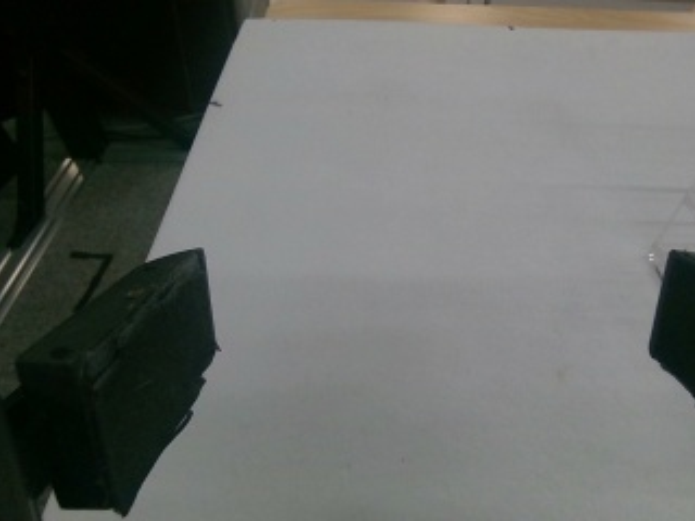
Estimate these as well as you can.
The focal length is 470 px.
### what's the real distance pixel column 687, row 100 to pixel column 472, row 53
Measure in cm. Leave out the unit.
14.2

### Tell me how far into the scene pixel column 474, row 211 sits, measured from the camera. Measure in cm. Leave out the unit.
21.3

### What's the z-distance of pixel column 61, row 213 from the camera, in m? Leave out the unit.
1.192

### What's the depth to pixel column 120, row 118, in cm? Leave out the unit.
134.0

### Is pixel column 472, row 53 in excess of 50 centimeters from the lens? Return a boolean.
False

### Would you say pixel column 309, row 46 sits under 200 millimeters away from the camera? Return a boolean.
False

